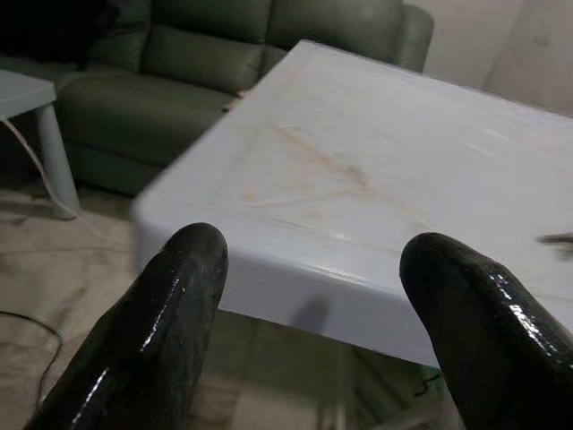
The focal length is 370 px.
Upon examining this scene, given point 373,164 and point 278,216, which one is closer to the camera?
point 278,216

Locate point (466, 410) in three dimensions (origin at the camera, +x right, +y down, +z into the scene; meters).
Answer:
(0.036, 0.040, 0.073)

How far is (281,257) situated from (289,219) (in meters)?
0.038

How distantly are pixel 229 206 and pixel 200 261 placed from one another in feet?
0.456

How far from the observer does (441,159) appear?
0.389m

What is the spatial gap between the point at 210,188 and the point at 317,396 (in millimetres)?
861

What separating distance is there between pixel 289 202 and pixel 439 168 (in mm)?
199

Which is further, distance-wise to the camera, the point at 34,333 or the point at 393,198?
the point at 34,333

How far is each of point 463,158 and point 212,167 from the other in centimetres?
30.1

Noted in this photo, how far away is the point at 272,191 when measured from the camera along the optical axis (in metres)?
0.245

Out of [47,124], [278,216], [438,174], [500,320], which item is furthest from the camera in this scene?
[47,124]

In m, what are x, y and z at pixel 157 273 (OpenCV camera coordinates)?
(-0.026, 0.012, 0.072)

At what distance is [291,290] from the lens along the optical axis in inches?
7.15

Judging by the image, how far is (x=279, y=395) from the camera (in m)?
0.913

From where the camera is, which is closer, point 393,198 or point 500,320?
point 500,320

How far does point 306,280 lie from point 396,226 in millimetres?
94

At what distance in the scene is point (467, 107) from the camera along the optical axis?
2.346ft

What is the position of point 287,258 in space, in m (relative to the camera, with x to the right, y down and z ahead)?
(-0.001, 0.023, 0.189)

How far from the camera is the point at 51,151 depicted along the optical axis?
1.148 meters

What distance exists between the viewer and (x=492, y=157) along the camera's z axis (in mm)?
446

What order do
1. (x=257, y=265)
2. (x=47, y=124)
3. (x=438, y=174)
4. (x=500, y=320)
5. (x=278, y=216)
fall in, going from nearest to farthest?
(x=500, y=320), (x=257, y=265), (x=278, y=216), (x=438, y=174), (x=47, y=124)

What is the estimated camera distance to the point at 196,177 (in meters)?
0.235

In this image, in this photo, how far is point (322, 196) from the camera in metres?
0.255
